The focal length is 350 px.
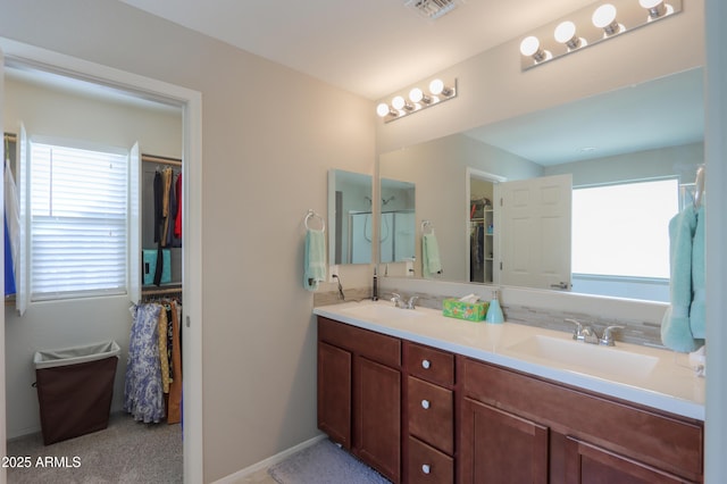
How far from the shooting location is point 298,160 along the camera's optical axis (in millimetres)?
2270

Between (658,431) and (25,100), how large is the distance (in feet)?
12.7

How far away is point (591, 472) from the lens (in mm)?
1170

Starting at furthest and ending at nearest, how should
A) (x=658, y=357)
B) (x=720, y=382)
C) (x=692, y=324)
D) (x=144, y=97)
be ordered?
1. (x=144, y=97)
2. (x=658, y=357)
3. (x=692, y=324)
4. (x=720, y=382)

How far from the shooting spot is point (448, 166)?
2.25m

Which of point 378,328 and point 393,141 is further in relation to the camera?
point 393,141

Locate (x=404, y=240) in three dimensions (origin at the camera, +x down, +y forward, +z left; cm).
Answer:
(-1, 254, -30)

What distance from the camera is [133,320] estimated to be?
269cm

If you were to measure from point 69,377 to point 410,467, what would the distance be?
2.32m

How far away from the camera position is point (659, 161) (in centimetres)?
148

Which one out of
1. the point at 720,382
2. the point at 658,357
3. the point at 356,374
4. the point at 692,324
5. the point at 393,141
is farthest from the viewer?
the point at 393,141

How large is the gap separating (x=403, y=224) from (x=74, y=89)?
2.58 metres

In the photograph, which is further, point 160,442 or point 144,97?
point 160,442

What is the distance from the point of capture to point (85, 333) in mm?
2650

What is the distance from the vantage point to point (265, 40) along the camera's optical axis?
6.32ft

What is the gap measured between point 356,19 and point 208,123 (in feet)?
3.11

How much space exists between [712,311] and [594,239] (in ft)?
4.39

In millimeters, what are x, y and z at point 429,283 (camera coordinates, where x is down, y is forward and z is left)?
(284, 2379, -455)

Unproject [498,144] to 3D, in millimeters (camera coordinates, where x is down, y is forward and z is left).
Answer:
(-555, 1986, -769)

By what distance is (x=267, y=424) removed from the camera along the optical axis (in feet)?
6.97

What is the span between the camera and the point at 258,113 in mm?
2084

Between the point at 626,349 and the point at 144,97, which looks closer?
the point at 626,349

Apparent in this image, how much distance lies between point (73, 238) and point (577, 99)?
3.46m
